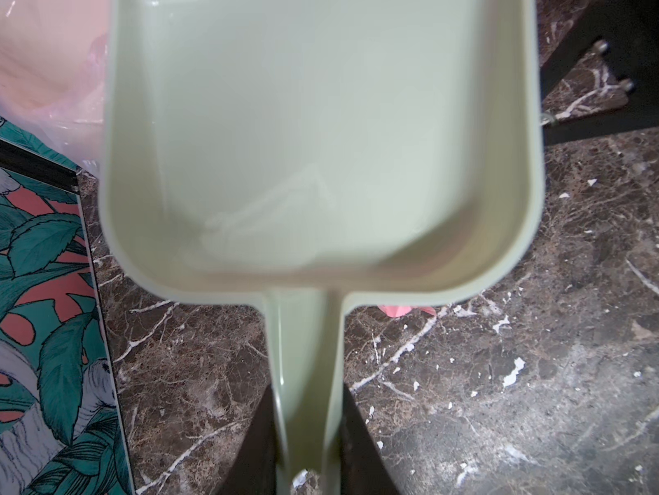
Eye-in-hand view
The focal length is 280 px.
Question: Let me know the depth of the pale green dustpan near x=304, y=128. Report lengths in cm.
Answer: Around 9.5cm.

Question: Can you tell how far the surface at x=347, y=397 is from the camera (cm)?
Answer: Roughly 8.6cm from the viewpoint.

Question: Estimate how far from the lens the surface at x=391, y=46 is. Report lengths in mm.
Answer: Its depth is about 91mm.

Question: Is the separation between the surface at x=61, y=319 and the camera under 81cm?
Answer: yes

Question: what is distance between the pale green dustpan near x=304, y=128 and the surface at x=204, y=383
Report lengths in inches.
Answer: About 14.7in apart.

